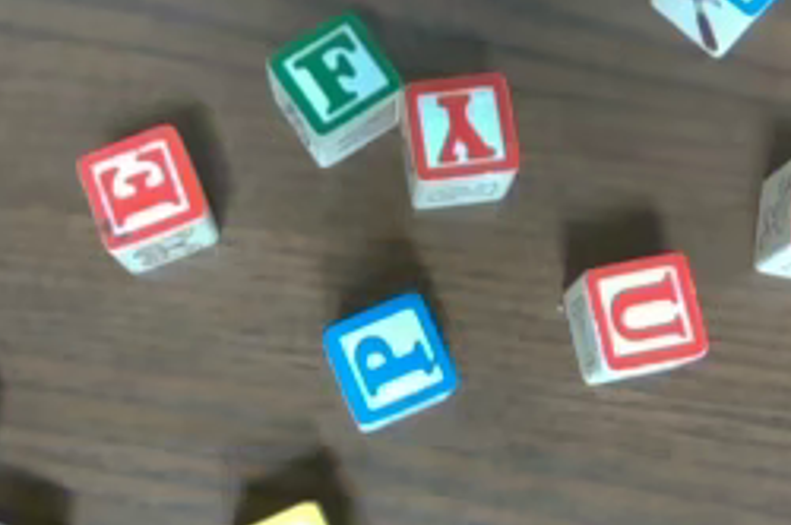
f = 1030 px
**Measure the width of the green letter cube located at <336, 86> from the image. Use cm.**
3.3 cm

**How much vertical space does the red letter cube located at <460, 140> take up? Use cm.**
3.1 cm

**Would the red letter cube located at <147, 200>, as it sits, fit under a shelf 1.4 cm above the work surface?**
No

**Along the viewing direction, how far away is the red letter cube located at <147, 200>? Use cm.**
29.1 cm

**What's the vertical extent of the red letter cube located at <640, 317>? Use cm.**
3.1 cm

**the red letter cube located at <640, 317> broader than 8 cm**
No

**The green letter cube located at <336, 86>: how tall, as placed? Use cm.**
3.0 cm

